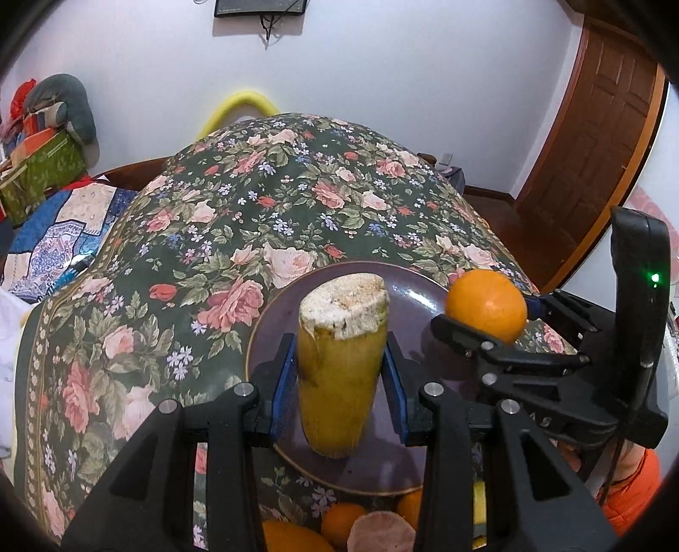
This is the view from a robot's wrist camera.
### farther from camera: the surface at column 499, row 393 than the surface at column 237, row 95? Yes or no?
no

### What's the additional depth of the surface at column 501, row 232 compared with the surface at column 129, row 348? Tell me briefly.
Something like 1.418 m.

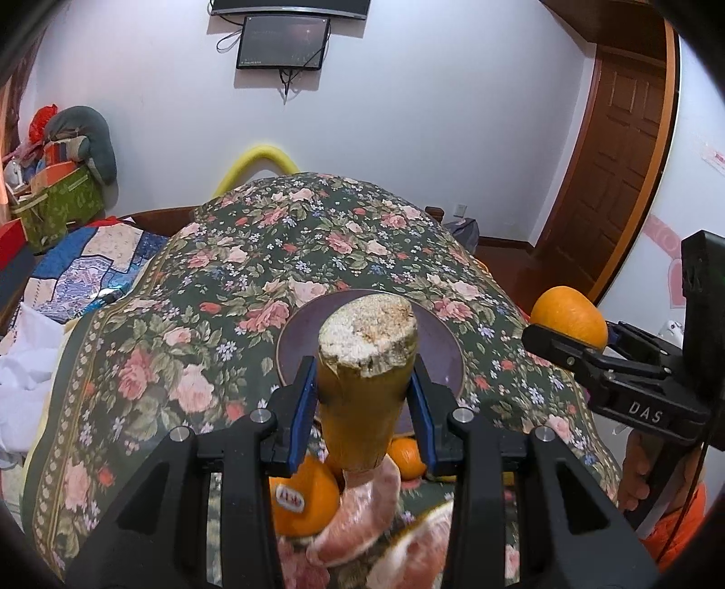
### farther from camera: the surface at column 389, row 458 than the surface at column 489, row 210? Yes or no?
no

### What's the additional depth of the surface at column 446, row 109 compared with the surface at column 443, row 494? Tell me briefly.
Something like 1.081 m.

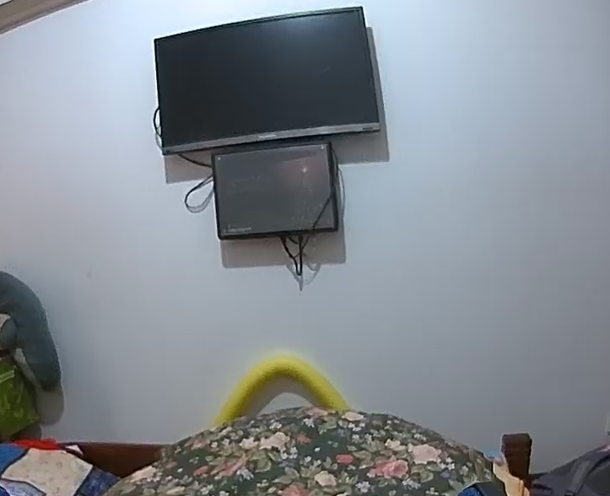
### farther from camera: the surface at column 25, row 194 than the surface at column 558, row 52? Yes or no?
yes

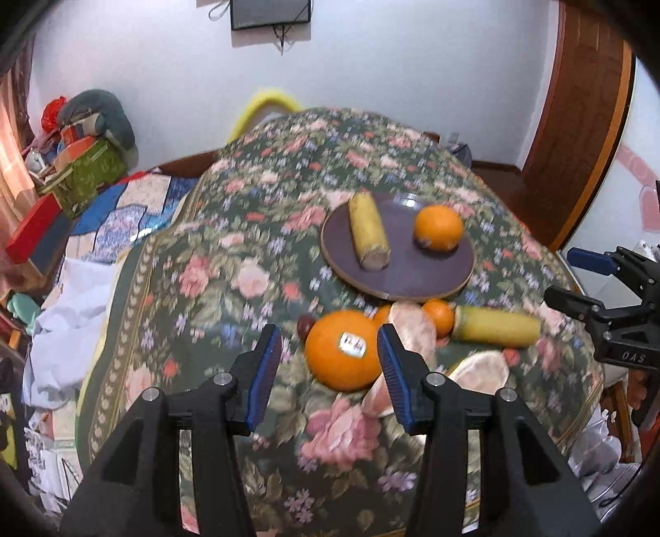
### farther from camera: the surface at column 150, row 167 than the surface at column 199, row 90? Yes or no?
yes

